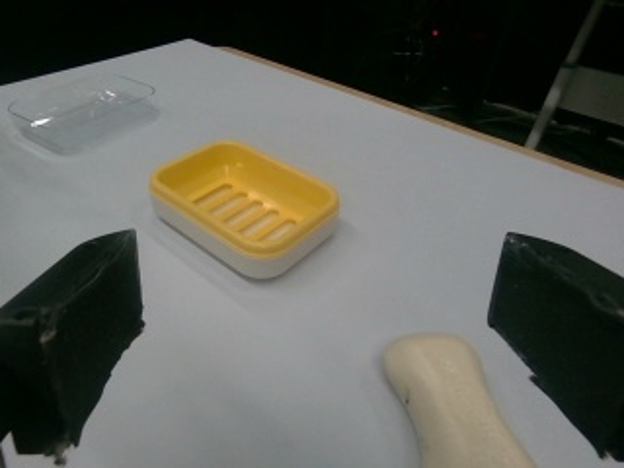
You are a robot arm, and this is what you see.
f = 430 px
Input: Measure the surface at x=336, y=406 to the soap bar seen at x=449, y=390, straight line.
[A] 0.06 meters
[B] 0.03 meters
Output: A
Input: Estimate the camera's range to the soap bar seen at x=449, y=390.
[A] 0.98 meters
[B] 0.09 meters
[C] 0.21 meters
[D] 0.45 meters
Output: C
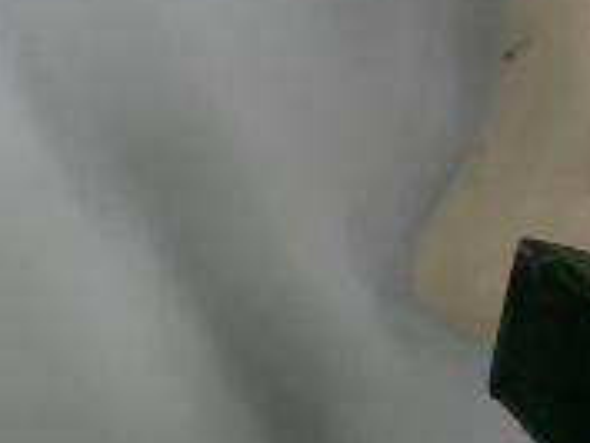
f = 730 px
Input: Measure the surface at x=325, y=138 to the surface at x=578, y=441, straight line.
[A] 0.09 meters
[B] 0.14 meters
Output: A
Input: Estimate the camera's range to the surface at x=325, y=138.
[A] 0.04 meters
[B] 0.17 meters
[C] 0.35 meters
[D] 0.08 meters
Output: B
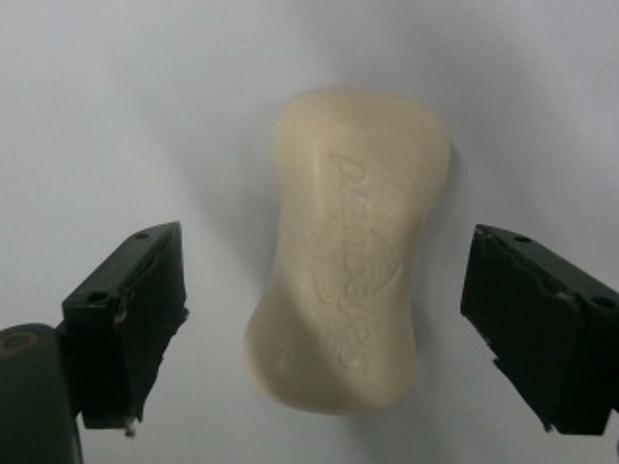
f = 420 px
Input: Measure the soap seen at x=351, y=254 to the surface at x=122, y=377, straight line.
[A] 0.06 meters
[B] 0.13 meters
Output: A
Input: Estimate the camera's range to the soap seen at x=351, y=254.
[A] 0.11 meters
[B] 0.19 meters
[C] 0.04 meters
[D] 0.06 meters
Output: A
